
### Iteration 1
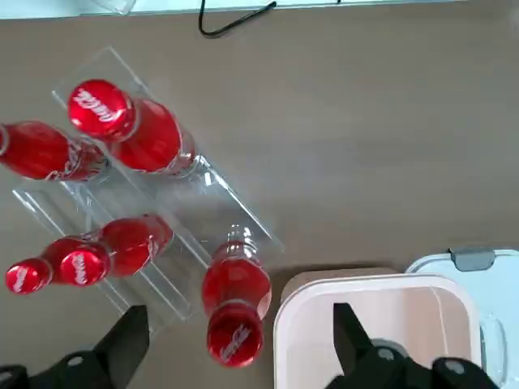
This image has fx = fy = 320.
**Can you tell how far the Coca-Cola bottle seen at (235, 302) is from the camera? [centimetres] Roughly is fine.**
17 cm

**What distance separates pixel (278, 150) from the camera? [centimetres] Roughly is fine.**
48 cm

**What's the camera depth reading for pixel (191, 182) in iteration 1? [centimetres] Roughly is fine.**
47 cm


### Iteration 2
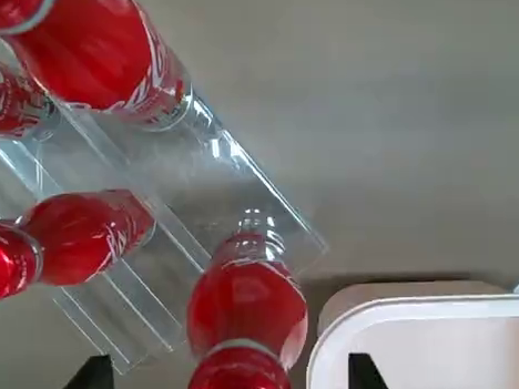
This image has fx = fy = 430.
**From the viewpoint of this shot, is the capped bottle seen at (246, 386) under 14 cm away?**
yes

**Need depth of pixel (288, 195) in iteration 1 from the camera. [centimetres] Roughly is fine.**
48 cm

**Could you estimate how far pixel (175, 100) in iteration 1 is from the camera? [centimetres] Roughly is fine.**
47 cm

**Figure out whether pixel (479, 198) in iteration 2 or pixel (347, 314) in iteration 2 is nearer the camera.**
pixel (347, 314) in iteration 2

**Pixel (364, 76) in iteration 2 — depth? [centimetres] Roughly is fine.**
42 cm

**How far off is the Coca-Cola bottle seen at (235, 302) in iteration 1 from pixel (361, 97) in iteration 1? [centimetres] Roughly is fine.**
41 cm

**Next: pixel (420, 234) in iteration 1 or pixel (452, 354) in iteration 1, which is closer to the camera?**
pixel (452, 354) in iteration 1

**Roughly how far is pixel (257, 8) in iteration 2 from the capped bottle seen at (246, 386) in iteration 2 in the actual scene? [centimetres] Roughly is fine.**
38 cm

